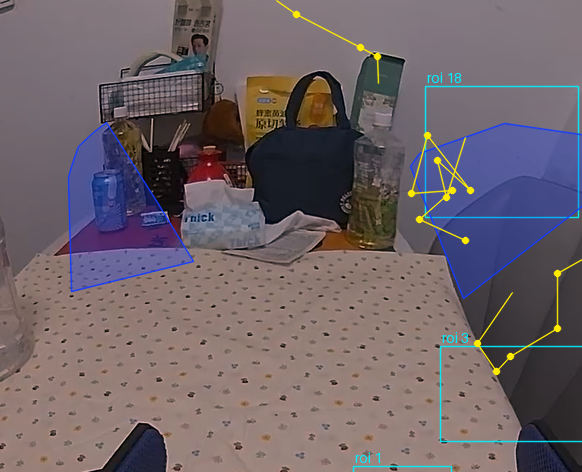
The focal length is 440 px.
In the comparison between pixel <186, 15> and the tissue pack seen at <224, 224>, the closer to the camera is the tissue pack seen at <224, 224>.
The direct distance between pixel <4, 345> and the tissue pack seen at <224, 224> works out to 39.4cm.
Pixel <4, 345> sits 40.8cm from the camera.
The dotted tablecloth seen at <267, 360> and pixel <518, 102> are 103.2cm apart.
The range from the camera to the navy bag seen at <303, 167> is 80.0cm.
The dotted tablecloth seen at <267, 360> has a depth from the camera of 45.3cm.
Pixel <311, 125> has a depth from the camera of 92.6cm.
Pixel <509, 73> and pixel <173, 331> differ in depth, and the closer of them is pixel <173, 331>.
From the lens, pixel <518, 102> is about 107.5cm away.
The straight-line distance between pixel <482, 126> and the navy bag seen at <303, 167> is 60.4cm.
